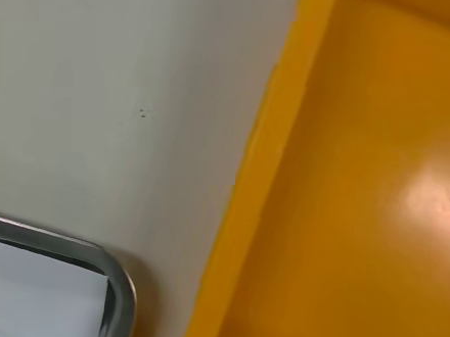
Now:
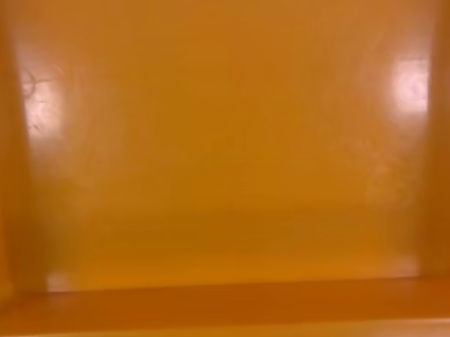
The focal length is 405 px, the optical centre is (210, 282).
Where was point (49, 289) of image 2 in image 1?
out of view
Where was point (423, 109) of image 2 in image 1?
out of view
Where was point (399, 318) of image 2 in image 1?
out of view
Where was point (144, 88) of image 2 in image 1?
[390, 258]
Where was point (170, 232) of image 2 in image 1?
out of view
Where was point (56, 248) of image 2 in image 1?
out of view
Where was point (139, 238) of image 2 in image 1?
out of view
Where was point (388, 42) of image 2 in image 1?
out of view
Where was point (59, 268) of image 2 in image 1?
out of view
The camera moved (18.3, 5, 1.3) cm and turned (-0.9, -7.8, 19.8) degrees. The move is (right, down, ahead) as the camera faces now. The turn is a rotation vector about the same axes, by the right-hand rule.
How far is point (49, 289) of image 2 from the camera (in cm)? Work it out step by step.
Match in image 1: out of view, so can't triangulate
Estimated depth ≈ 27.5 cm
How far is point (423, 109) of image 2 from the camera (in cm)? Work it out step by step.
Match in image 1: out of view, so can't triangulate
Estimated depth ≈ 24.2 cm
